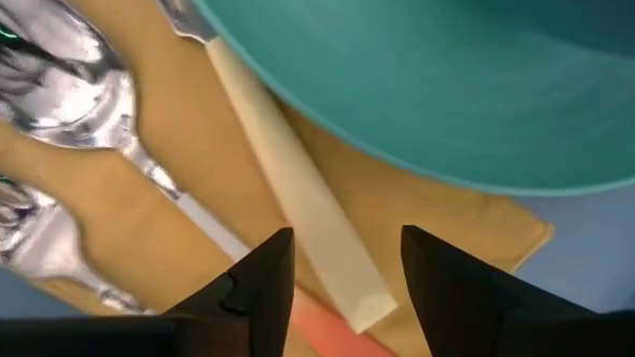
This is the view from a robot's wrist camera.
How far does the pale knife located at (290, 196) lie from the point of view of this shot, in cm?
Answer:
11.2
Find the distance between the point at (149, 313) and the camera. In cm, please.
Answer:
11.3
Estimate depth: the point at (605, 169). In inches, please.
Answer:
4.2
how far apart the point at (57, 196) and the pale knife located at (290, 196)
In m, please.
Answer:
0.074
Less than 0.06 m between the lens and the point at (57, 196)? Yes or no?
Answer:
No.
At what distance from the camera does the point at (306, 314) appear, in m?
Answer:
0.118
